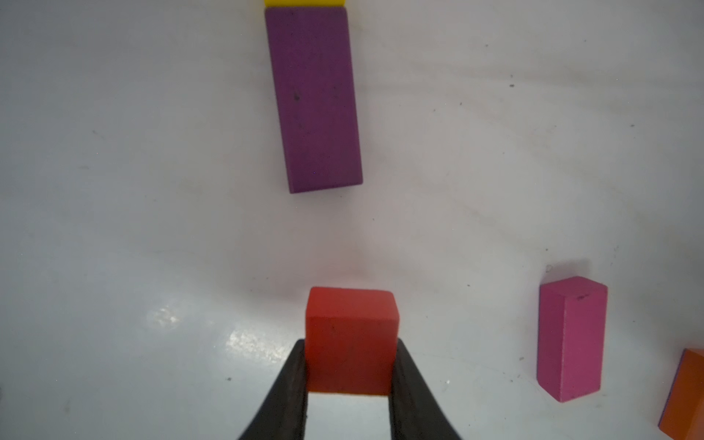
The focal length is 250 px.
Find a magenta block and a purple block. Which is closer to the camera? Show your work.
Magenta block: at (572, 339), depth ≈ 12.8 cm
Purple block: at (315, 98), depth ≈ 8.8 cm
Compare the depths: 8.8 < 12.8
Answer: purple block
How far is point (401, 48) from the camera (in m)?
0.10
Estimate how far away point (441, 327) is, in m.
0.13
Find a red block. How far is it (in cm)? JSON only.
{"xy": [352, 336], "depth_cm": 7.7}
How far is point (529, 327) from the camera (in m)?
0.14
